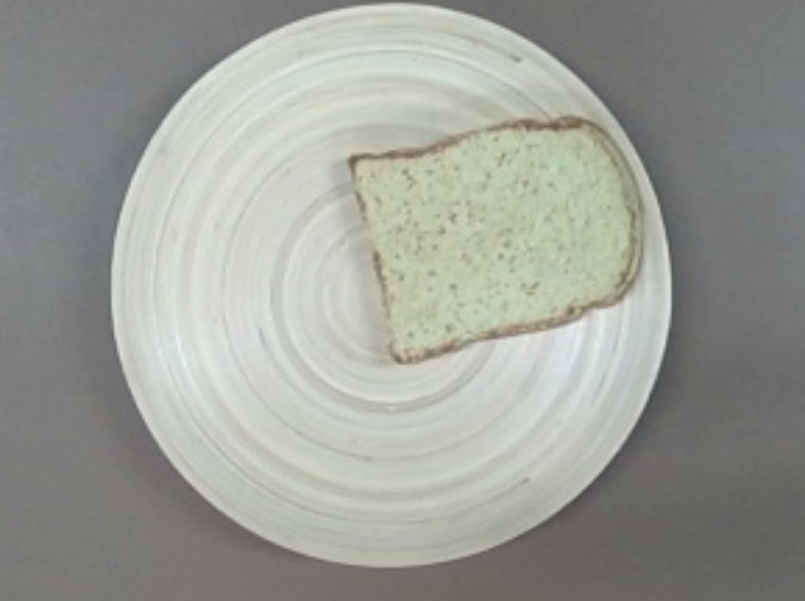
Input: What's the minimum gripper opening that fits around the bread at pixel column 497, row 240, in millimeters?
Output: 144
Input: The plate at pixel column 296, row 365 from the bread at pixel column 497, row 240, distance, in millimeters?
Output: 133
